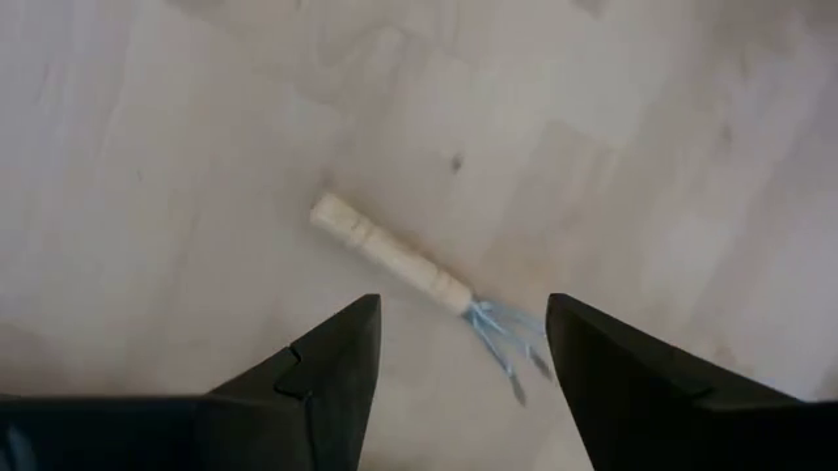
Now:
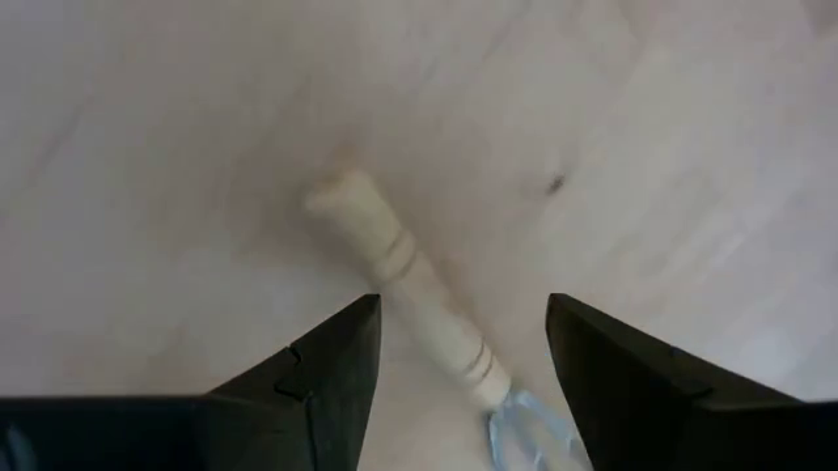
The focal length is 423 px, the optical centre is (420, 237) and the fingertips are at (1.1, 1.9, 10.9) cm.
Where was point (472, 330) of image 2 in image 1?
[427, 263]
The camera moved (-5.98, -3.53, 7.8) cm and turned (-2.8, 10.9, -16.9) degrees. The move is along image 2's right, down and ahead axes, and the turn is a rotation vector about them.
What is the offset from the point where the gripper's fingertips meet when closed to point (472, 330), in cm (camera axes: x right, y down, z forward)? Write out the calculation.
Match in image 1: (427, 263)
Lens distortion: small
Corrected for the turn = (427, 263) rotated by (2.8, -10.9, 16.9) degrees = (342, 232)
Disparity in x = 342 − 472 = -130 px
Pixels from centre = 342 − 420 = -78 px
Depth = (focal length × move right − pixels from centre × move ahead) ÷ disparity = (423 × (-5.98) − (-78) × 7.8) ÷ (-130) = (-2529.54 − (-608.4)) ÷ (-130) = -1921.14 ÷ (-130) = 14.8 cm
Right of the camera = (x − centre x) × depth ÷ focal length = (472 − 420) × 14.8 ÷ 423 = 1.8 cm
Down from the camera = (y − centre y) × depth ÷ focal length = (330 − 237) × 14.8 ÷ 423 = 3.3 cm
From the fingertips = (right, down, depth) − fingertips = (1.8, 3.3, 14.8) − (1.1, 1.9, 10.9) = (0.7, 1.4, 3.9) cm
Between the fingers? no
